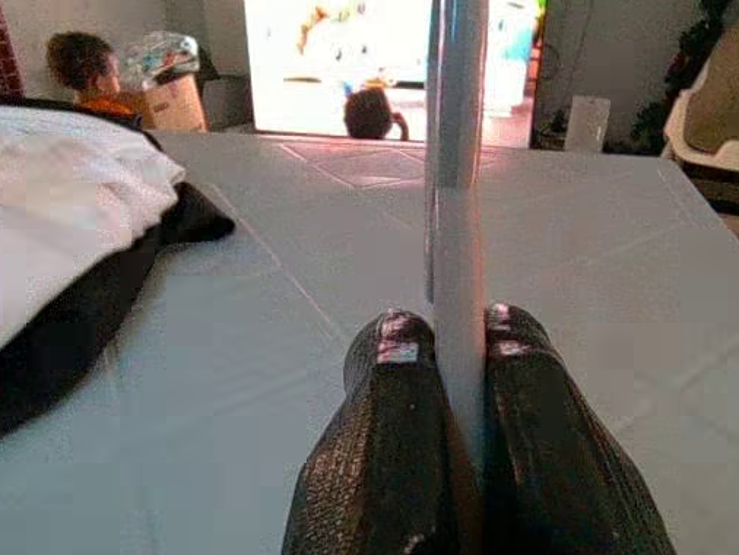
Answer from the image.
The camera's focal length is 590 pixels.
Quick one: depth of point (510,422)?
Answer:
Roughly 6.5 centimetres.
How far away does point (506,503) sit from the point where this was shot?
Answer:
About 6.3 centimetres.
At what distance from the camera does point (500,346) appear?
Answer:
Approximately 7.8 centimetres.
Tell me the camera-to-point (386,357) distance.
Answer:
Maybe 7.7 centimetres.
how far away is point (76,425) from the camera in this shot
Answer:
I'd say 24.3 centimetres.
